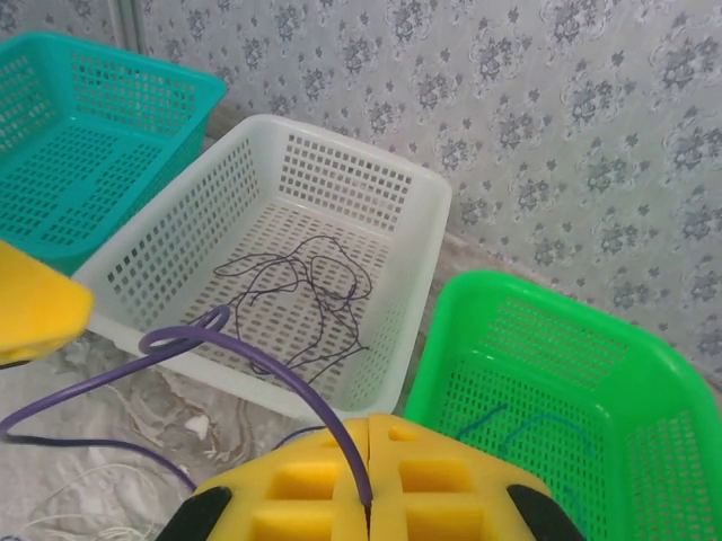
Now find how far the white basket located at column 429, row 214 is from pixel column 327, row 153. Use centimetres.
14.9 cm
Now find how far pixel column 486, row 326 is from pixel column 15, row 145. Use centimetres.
61.1 cm
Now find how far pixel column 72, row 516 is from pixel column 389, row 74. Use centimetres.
56.6 cm
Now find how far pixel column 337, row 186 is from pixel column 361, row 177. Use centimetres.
3.4 cm
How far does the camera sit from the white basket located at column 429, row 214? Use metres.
0.518 m
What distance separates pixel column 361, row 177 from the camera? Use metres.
0.554 m
